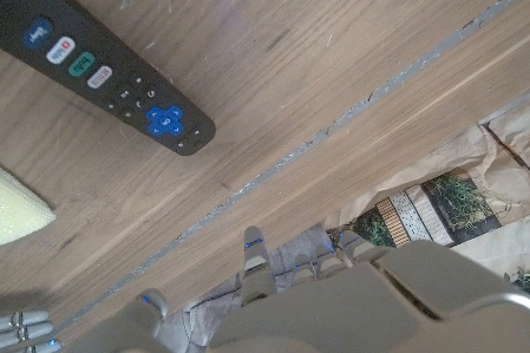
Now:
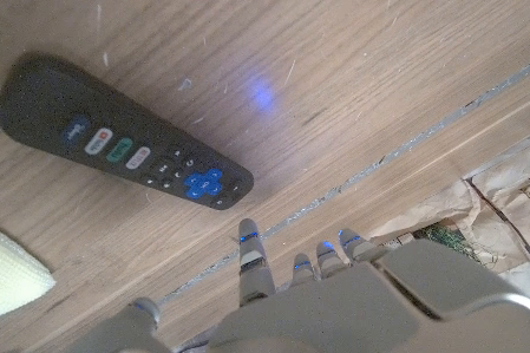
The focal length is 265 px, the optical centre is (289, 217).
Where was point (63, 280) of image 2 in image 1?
[65, 218]
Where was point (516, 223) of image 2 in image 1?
out of view
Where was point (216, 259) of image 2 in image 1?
[211, 206]
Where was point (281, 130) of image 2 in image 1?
[244, 58]
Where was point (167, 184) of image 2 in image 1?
[128, 113]
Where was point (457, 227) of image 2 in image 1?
[469, 175]
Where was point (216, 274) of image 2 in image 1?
[215, 223]
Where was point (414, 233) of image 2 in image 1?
[423, 184]
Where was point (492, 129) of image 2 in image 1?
[506, 59]
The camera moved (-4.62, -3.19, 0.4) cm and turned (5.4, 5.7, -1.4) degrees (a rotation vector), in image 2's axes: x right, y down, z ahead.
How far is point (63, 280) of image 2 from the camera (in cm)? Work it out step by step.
Match in image 1: (65, 218)
Lens distortion: small
Without the rotation = (65, 218) rotated by (-5.4, -5.7, 1.4) degrees = (14, 238)
Shift in x = 14 - 63 = -49 px
Pixels from centre = 14 - 289 = -275 px
Depth = (focal length * move right - pixels from centre * move ahead) / shift = (265 * (-4.62) - (-275) * 0.4) / (-49) = (-1224.3 - (-110)) / (-49) = -1114.3 / (-49) = 22.7 cm
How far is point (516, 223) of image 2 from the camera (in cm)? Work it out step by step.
Match in image 1: out of view, so can't triangulate
Depth ~ 47.2 cm
